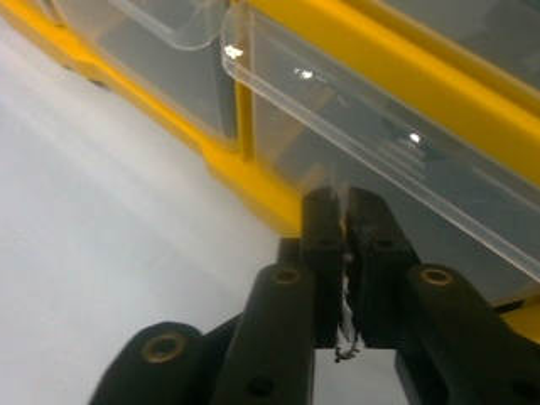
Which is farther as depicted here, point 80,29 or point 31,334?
point 80,29

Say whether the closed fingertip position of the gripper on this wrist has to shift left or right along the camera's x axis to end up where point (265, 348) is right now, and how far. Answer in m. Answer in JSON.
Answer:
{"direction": "left", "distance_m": 0.020}

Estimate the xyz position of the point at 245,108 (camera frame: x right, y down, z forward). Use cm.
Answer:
(-0.9, -3.5, 13.8)

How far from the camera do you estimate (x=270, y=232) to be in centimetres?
18.3

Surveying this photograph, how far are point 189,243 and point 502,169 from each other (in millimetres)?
140

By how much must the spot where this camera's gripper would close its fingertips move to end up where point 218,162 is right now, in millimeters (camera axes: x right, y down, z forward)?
(-42, -27, 62)

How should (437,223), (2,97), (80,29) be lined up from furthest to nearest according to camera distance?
(2,97)
(80,29)
(437,223)

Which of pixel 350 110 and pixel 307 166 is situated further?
pixel 307 166

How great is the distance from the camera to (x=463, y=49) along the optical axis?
2.70 inches

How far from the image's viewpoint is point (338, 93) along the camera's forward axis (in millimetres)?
91

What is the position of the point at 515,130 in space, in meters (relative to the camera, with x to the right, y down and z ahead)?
(0.048, -0.014, 0.067)

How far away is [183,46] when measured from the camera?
106mm

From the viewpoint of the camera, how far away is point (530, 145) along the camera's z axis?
6.7 cm

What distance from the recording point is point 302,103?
0.328 feet

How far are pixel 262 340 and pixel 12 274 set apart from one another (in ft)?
0.530

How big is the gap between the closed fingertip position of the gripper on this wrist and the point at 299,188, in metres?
0.046

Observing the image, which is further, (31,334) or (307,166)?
(31,334)

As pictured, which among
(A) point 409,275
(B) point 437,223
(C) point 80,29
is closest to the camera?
(A) point 409,275

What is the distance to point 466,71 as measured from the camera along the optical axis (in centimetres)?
6.9

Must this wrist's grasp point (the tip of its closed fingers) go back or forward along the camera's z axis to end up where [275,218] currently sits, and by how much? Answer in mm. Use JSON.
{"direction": "forward", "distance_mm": 55}

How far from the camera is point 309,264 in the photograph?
80 mm

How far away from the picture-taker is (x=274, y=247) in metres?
0.179

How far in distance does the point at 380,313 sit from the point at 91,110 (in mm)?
197

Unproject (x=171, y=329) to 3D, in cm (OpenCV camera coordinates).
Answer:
(-1.6, 2.1, 6.3)

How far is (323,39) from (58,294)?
0.156m

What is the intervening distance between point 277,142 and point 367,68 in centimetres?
6.2
